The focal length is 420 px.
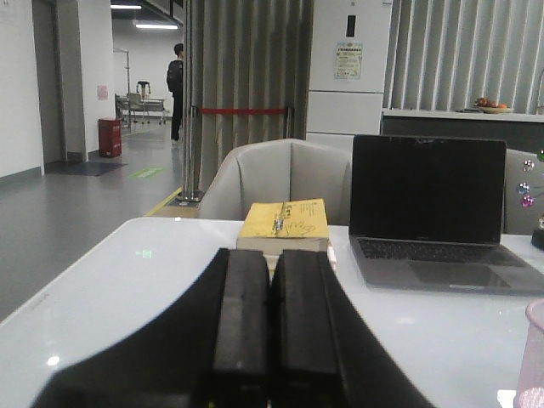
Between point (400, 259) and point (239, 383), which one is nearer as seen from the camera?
point (239, 383)

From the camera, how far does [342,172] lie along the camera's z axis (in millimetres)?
1098

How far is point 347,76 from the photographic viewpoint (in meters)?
3.305

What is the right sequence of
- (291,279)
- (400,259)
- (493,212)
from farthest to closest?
(493,212), (400,259), (291,279)

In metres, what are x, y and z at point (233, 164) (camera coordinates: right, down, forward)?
(-0.100, -0.053, 1.059)

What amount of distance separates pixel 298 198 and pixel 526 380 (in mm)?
759

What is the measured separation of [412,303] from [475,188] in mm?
356

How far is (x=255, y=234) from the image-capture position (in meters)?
0.665

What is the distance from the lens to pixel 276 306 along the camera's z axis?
0.301ft

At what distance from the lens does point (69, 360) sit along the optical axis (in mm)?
443

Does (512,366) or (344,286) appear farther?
(344,286)

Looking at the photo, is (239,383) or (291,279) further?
(291,279)

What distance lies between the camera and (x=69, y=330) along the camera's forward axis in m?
0.497

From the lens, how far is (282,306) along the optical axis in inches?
3.48

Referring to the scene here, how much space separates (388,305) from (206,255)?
1.053 feet

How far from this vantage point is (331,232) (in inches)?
34.75

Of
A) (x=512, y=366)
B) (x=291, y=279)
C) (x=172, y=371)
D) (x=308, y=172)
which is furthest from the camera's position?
(x=308, y=172)

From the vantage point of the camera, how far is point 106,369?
0.066 metres

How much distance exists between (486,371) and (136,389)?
19.48 inches

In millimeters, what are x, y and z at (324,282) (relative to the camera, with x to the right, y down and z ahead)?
(12, 23, 99)

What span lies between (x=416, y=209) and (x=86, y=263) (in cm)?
61.7

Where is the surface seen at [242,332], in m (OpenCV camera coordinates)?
(-0.006, 0.028, 0.081)
